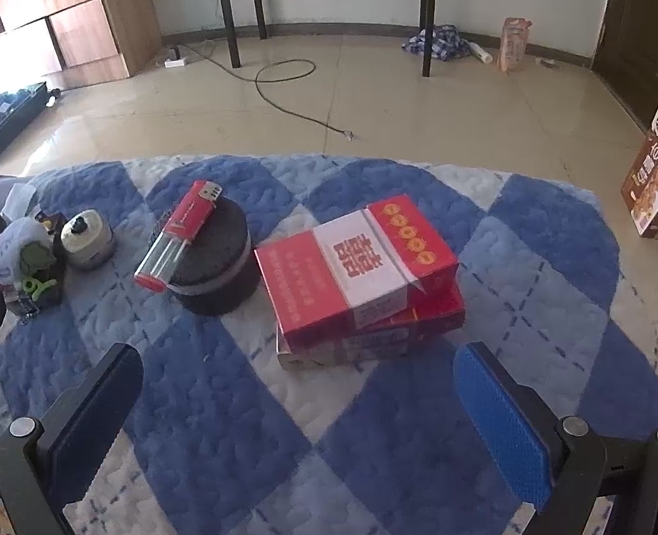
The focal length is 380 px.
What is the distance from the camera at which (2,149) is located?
1.244 meters

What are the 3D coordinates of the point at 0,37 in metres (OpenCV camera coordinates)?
(-1.741, -1.200, 1.179)

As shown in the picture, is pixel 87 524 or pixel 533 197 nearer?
pixel 87 524

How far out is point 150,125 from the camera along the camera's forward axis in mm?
1274

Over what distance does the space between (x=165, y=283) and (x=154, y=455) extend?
11.3cm

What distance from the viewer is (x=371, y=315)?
0.187 metres

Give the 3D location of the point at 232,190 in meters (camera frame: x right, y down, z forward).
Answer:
(-0.084, -0.066, 0.321)

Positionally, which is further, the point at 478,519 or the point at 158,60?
the point at 158,60

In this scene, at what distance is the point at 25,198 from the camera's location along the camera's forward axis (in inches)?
13.26

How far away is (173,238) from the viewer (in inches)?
8.87

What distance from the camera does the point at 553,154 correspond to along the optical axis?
1141 millimetres

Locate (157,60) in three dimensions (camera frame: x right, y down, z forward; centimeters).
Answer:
(-87.3, -105.7, 161.7)

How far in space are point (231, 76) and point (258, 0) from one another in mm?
514

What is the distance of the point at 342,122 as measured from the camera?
1237 mm

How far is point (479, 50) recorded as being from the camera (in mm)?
1488

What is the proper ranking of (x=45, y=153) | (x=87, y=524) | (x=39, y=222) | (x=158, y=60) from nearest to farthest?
(x=87, y=524), (x=39, y=222), (x=45, y=153), (x=158, y=60)

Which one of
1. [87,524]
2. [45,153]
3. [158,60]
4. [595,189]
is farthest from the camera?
[158,60]

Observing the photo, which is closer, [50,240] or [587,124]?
[50,240]

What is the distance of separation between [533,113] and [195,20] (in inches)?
68.03

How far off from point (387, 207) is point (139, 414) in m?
0.207

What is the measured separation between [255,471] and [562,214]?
12.12 inches

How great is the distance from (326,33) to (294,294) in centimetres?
192.0

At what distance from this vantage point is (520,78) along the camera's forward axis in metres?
1.432
